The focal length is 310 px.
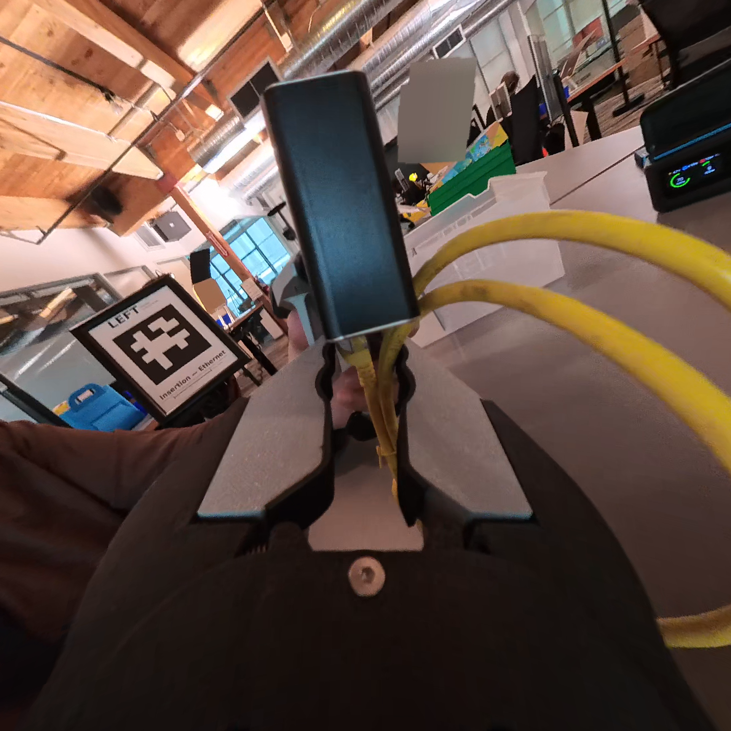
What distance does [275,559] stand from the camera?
52 mm

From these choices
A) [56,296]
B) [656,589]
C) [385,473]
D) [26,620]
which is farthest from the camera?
[56,296]

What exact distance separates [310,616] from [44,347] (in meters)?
5.189

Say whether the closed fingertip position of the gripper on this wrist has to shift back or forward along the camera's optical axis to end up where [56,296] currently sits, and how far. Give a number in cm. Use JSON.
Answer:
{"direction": "forward", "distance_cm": 359.5}

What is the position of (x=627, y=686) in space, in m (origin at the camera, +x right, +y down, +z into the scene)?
(0.034, 0.041, 0.040)

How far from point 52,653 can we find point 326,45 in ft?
16.925

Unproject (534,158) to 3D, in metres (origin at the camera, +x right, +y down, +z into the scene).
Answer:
(0.961, -1.180, 1.746)

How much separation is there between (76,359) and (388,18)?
6.681 meters

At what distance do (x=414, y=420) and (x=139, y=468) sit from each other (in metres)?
0.425

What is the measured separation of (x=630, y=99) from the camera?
419.1 centimetres

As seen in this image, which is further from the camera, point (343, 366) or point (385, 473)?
point (385, 473)

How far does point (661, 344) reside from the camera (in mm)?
189

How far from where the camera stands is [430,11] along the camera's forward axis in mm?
4668

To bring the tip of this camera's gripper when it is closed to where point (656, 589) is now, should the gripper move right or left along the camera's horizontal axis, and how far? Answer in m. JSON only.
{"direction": "right", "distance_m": 0.106}

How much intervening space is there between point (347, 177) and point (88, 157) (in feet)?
16.300

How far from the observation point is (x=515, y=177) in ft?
1.131

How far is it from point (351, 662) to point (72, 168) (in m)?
5.492

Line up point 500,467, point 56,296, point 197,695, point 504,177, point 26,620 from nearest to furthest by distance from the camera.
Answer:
1. point 197,695
2. point 500,467
3. point 26,620
4. point 504,177
5. point 56,296

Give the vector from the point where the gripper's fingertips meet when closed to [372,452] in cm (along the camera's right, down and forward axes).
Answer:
(0.7, 9.2, 11.9)

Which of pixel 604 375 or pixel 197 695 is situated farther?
pixel 604 375

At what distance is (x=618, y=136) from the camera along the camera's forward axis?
61.9cm

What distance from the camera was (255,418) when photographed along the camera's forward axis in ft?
0.283

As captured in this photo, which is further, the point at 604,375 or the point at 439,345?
the point at 439,345

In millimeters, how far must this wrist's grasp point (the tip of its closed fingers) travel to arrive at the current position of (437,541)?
107

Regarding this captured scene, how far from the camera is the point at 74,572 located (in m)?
0.300

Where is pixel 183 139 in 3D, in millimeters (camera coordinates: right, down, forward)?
(-2433, -3024, 4104)

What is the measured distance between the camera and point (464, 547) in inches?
2.57
